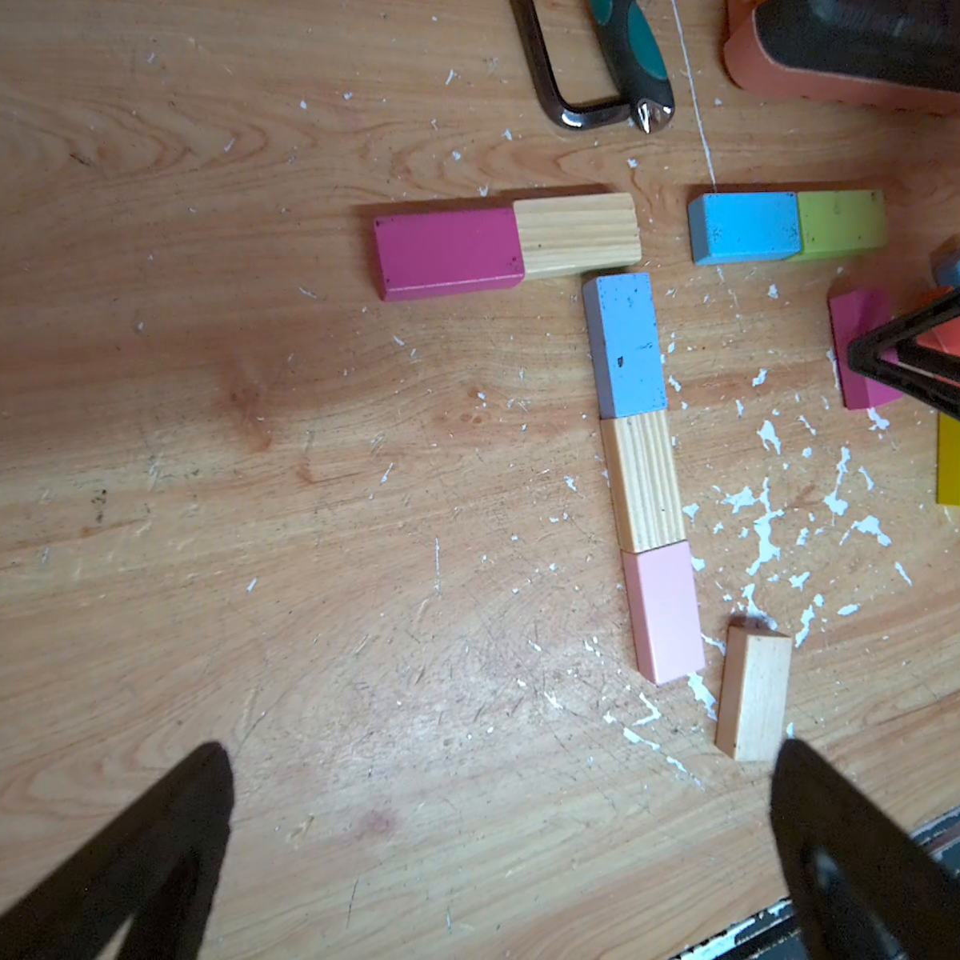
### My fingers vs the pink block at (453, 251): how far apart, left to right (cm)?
2 to the left

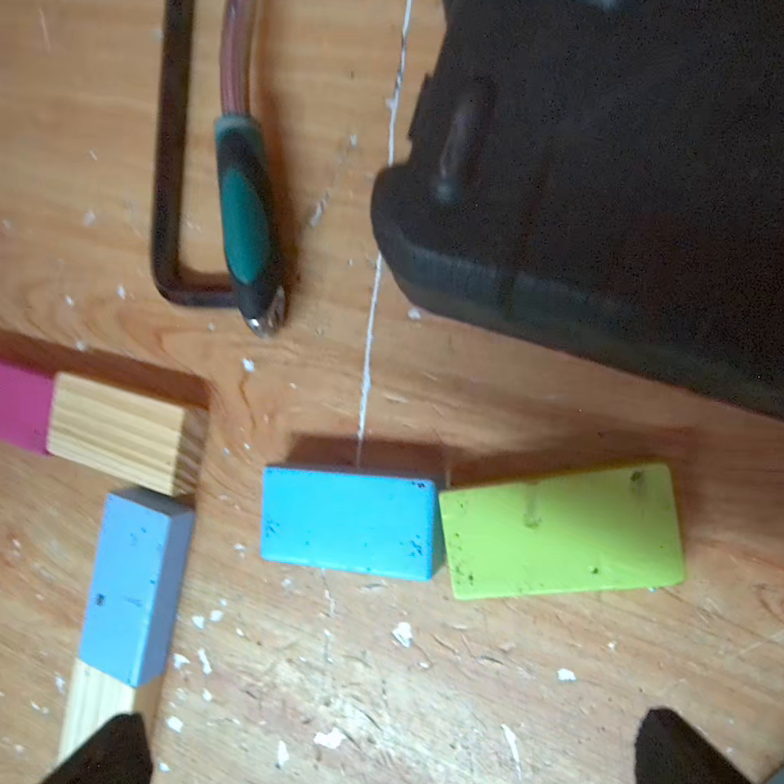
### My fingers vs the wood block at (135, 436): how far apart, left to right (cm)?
9 to the left

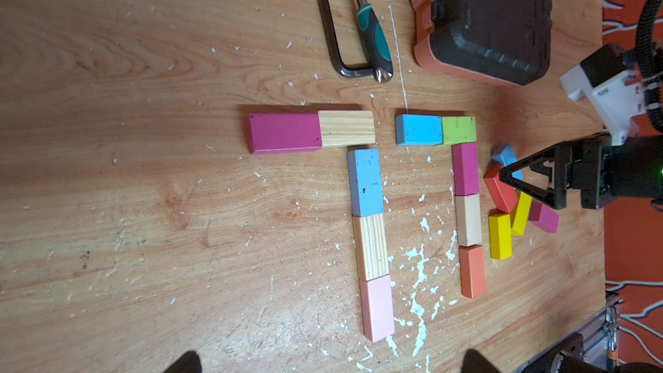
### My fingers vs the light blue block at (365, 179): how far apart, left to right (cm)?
3 to the right

